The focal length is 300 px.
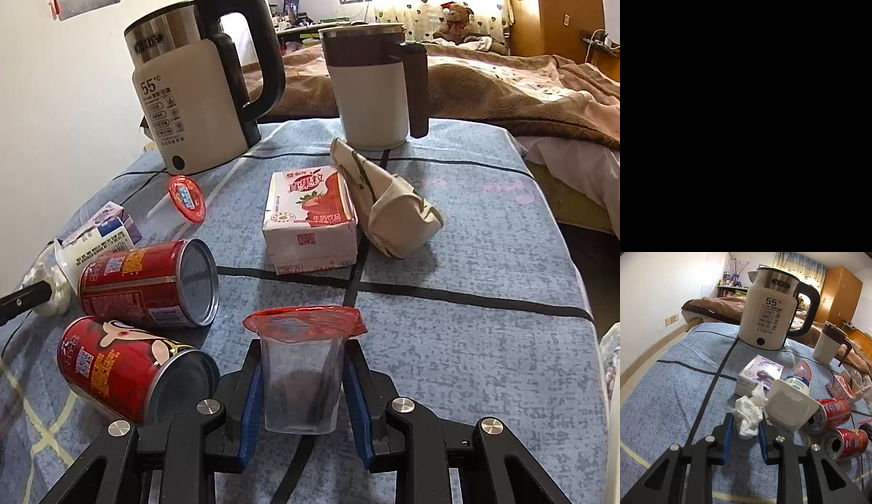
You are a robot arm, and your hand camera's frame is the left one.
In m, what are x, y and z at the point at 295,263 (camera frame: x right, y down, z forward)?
(-0.009, 0.007, 0.179)

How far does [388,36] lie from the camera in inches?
8.65

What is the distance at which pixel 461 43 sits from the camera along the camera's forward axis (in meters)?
1.78

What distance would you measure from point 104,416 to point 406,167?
0.30 meters

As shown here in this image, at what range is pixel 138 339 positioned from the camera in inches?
4.48

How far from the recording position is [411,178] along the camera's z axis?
0.811ft

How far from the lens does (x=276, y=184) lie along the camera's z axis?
0.20 metres

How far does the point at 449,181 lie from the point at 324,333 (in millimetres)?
196

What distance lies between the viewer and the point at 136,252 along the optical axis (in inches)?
6.14

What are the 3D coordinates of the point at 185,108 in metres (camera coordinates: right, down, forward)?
(-0.141, -0.169, 0.298)

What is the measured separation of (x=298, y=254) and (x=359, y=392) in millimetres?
101

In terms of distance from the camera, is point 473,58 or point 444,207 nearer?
point 444,207

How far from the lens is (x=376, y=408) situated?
0.244ft

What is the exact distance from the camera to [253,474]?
0.10 m

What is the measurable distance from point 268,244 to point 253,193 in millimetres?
115

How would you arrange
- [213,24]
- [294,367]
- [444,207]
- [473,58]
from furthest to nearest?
1. [473,58]
2. [213,24]
3. [444,207]
4. [294,367]

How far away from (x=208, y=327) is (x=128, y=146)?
1.52 m

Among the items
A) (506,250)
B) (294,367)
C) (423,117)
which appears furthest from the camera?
(423,117)

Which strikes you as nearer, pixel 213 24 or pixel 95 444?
pixel 95 444

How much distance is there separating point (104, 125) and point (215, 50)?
49.71 inches

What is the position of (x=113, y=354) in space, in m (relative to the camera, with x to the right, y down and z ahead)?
(-0.085, 0.043, 0.103)

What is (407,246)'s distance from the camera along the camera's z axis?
16.8cm
